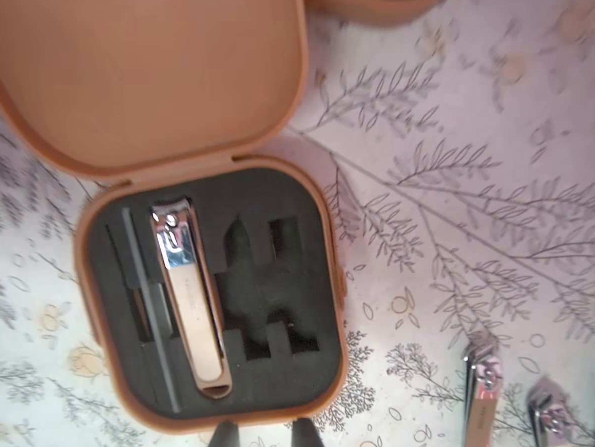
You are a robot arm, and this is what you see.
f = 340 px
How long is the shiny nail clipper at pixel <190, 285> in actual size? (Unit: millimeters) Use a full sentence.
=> Physically, the shiny nail clipper at pixel <190, 285> is about 87 mm in length.
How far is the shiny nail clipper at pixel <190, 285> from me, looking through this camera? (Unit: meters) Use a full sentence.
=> Measured from the camera, the shiny nail clipper at pixel <190, 285> is 0.143 m away.
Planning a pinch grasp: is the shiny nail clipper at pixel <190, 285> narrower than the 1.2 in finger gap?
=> Yes.
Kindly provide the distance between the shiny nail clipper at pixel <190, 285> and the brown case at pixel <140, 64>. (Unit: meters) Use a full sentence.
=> Between the shiny nail clipper at pixel <190, 285> and the brown case at pixel <140, 64>, the distance is 0.080 m.
